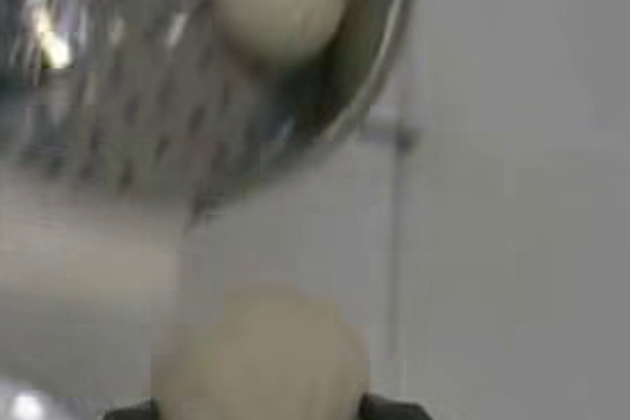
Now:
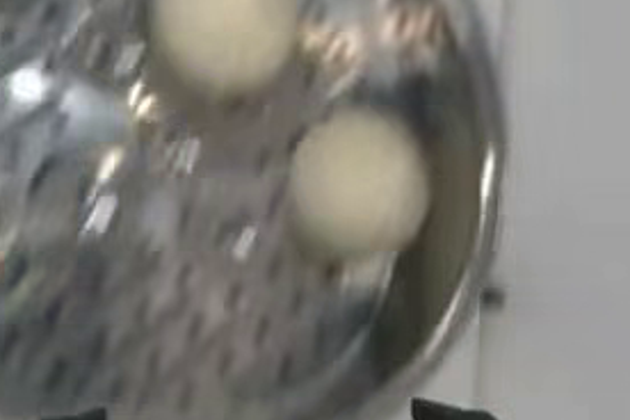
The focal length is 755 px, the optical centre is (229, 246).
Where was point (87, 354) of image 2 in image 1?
[32, 130]
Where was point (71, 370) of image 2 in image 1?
[18, 142]
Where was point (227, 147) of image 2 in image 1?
out of view
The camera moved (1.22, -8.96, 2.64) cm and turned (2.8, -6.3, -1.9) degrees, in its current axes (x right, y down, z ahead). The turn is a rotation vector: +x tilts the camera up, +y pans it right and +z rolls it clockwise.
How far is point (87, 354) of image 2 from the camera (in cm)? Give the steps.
In image 1: (32, 130)
Lens distortion: small
With the camera's turn undone = (32, 130) rotated by (-2.8, 6.3, 1.9) degrees = (123, 165)
Shift in y = 165 - 354 = -189 px
Pixels from centre = 165 - 246 = -81 px
Depth = (focal length × move down - pixels from centre × move ahead) / shift = (755 × (-8.96) - (-81) × 2.64) / (-189) = (-6764.8 - (-213.84)) / (-189) = -6550.96 / (-189) = 34.7 cm
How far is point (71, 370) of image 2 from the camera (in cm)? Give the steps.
In image 1: (18, 142)
Lens distortion: small
With the camera's turn undone = (18, 142) rotated by (-2.8, 6.3, 1.9) degrees = (109, 176)
Shift in y = 176 - 370 = -194 px
Pixels from centre = 176 - 246 = -70 px
Depth = (focal length × move down - pixels from centre × move ahead) / shift = (755 × (-8.96) - (-70) × 2.64) / (-194) = (-6764.8 - (-184.8)) / (-194) = -6580 / (-194) = 33.9 cm
